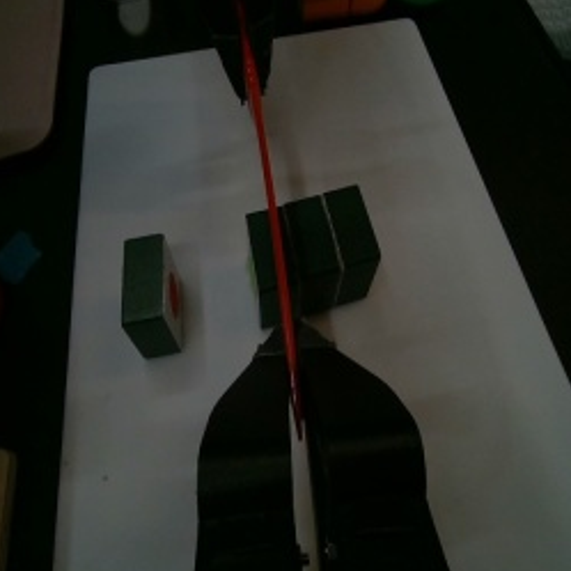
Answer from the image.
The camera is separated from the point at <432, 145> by 24 cm.
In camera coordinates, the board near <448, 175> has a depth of 23 cm.
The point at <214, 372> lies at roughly 18 cm from the camera.
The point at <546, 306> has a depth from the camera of 19 cm.
